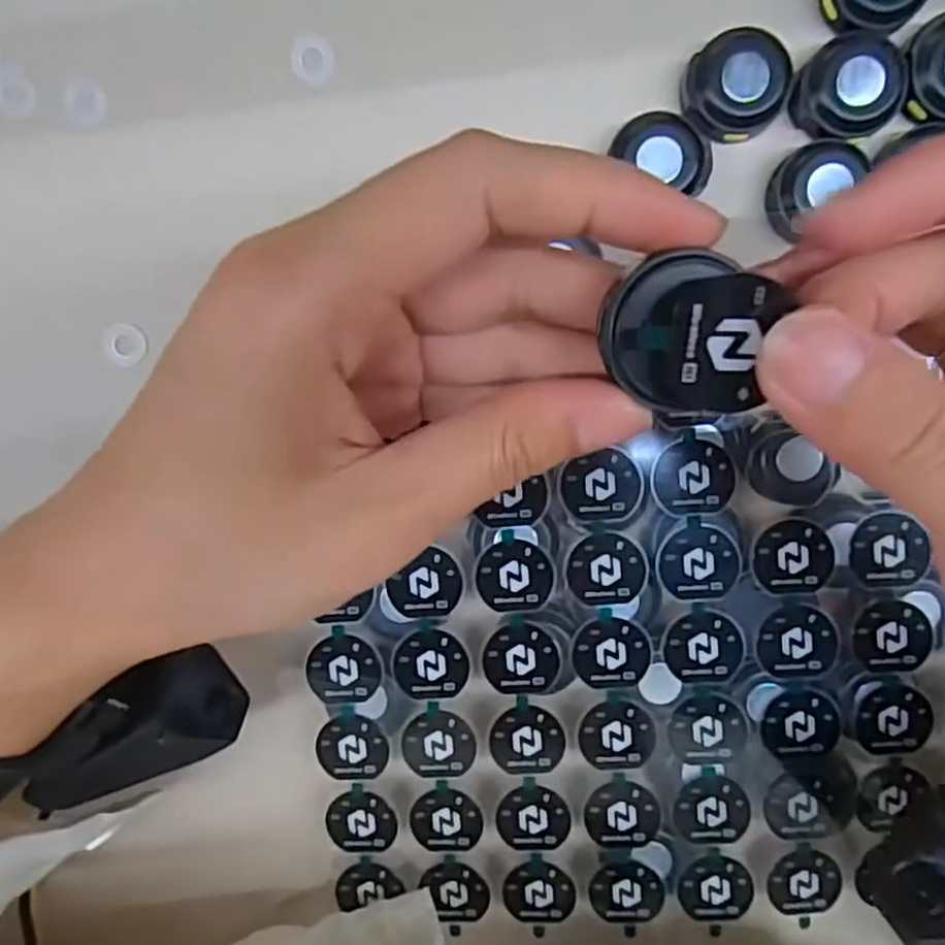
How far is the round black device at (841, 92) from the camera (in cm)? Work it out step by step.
Edges: (793, 87), (907, 87)
True size: about 3.4 cm
Size in pixels = 907 - 793 = 114 px
Focal length: about 720 px
Depth = focal length * true size / size in pixels = 720 * 3.4 / 114 = 21.5 cm
